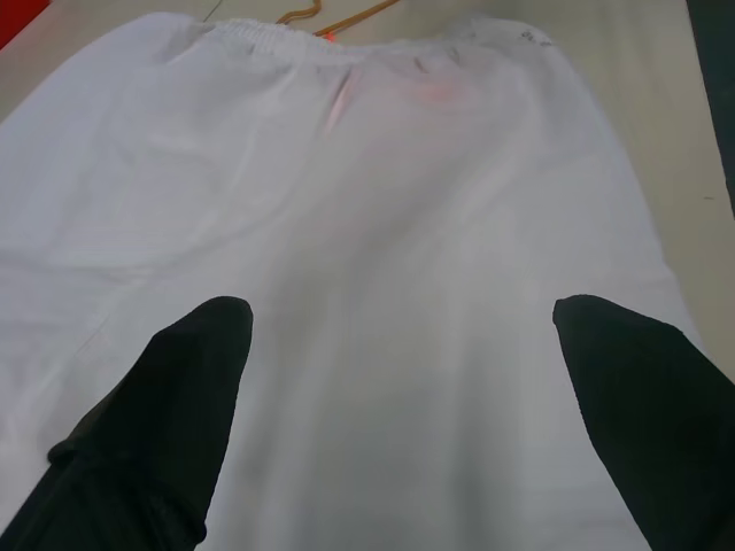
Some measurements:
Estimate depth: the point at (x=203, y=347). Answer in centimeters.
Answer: around 7.5 centimeters
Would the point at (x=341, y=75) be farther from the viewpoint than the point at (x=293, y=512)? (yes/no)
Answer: yes
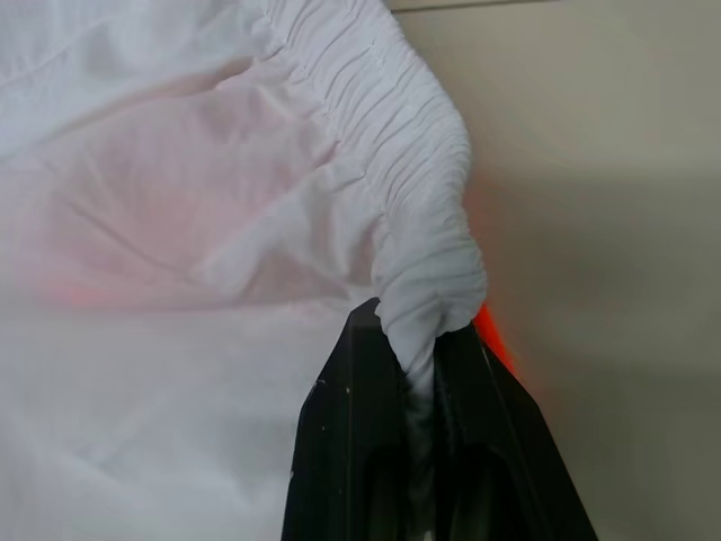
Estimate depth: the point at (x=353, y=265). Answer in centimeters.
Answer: around 10.1 centimeters
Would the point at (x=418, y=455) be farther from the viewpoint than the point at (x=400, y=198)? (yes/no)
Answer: no
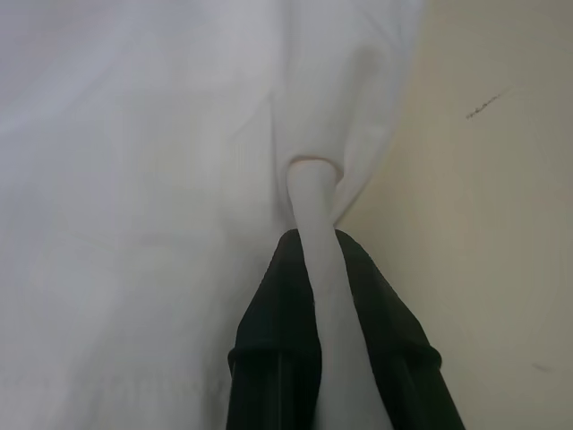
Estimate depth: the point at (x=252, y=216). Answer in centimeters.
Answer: around 10.0 centimeters
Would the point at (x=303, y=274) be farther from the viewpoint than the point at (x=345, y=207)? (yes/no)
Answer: no
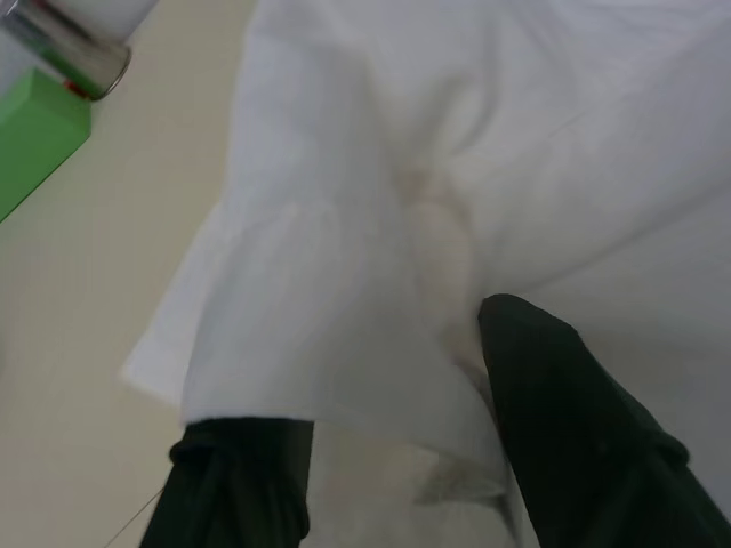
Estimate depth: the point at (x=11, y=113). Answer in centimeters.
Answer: around 41.0 centimeters
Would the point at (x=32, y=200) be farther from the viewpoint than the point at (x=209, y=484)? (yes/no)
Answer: yes
